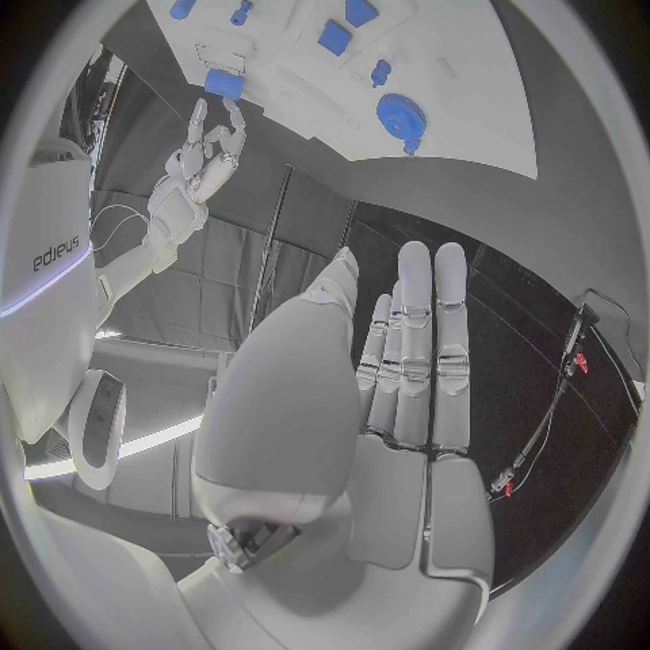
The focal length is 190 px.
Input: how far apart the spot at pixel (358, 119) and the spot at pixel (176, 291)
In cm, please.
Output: Approximately 124.1 centimetres.
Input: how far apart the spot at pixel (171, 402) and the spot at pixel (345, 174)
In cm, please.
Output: Approximately 296.3 centimetres.
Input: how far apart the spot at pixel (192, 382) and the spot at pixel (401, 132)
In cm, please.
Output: Approximately 287.8 centimetres.
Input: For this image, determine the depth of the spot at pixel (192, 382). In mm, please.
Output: Looks like 2102 millimetres.
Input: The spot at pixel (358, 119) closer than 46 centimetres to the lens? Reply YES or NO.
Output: YES
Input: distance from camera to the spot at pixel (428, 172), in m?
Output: Around 0.250 metres.
